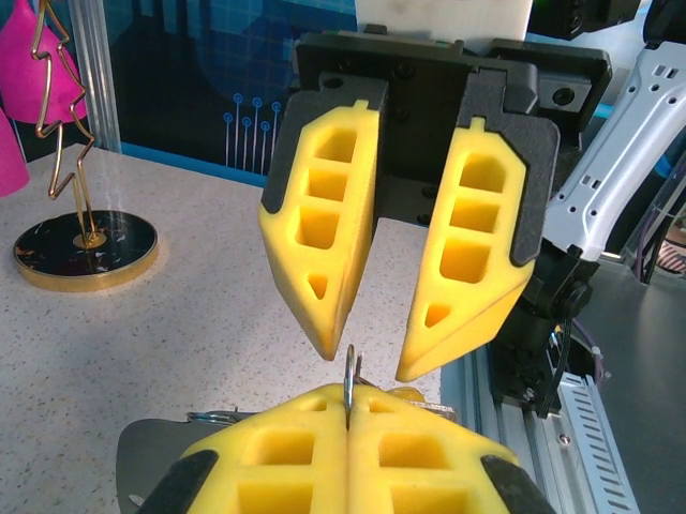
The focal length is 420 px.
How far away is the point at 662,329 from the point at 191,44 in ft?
2.854

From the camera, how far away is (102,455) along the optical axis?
32.3 cm

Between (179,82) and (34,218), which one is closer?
(34,218)

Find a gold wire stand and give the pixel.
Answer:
[80,252]

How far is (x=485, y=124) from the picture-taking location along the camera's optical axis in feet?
0.352

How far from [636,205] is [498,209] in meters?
0.748

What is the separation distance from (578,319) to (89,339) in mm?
597

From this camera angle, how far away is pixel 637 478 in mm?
379

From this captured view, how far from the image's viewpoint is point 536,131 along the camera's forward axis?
10.5 cm

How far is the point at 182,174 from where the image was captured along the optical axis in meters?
0.749

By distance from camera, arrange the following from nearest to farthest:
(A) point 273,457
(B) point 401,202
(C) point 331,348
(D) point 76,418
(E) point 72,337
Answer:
(A) point 273,457
(C) point 331,348
(B) point 401,202
(D) point 76,418
(E) point 72,337

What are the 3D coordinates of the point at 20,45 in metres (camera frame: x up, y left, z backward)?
(0.233, 0.356, -0.457)

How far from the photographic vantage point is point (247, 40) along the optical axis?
0.698 metres

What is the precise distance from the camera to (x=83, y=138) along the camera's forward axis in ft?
2.612

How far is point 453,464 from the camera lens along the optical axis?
6.2 cm

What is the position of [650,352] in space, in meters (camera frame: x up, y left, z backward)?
(-0.125, -0.398, -0.535)

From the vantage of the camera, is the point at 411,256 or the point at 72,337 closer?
the point at 72,337

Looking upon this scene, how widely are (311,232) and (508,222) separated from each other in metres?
0.049
